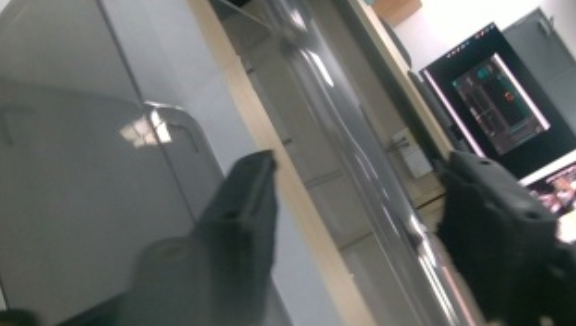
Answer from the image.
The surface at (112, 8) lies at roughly 20.0 centimeters from the camera.
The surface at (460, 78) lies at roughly 162.2 centimeters from the camera.
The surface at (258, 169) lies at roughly 9.6 centimeters from the camera.
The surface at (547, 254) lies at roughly 6.9 centimeters from the camera.
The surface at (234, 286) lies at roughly 7.5 centimeters from the camera.
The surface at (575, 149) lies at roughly 140.1 centimeters from the camera.
